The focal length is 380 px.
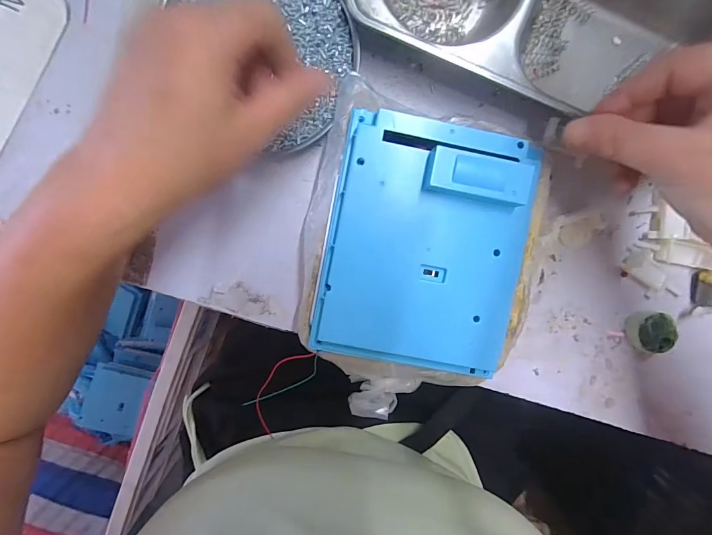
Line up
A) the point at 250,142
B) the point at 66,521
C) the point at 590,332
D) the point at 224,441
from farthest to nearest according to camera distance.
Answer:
the point at 66,521
the point at 224,441
the point at 590,332
the point at 250,142

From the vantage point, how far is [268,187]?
288 mm

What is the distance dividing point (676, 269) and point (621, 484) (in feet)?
2.524

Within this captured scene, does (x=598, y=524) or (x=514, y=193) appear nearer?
(x=514, y=193)

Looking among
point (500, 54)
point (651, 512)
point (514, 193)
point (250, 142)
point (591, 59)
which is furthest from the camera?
point (651, 512)

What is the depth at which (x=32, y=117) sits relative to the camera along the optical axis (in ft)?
0.913

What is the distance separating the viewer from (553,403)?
314mm

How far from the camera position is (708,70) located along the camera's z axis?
0.578ft

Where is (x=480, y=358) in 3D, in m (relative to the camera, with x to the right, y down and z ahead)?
(0.083, 0.061, 0.251)

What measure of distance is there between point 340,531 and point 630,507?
3.022 ft

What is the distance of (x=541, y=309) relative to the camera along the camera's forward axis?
0.308 meters

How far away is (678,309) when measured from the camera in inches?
12.15

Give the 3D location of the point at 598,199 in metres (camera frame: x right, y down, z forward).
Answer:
(0.183, -0.051, 0.284)

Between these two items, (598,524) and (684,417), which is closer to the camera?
(684,417)

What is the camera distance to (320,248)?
0.846 ft

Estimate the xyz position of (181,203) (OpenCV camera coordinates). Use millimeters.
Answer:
(-86, -31, 184)

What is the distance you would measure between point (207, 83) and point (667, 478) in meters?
1.050

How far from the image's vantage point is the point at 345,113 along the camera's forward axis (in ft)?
0.823

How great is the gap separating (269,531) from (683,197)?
265 millimetres

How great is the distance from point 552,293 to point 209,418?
340 mm

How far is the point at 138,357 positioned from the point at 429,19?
30.43 inches

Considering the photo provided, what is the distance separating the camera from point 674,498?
2.453 feet

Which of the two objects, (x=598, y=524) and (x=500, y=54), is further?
(x=598, y=524)
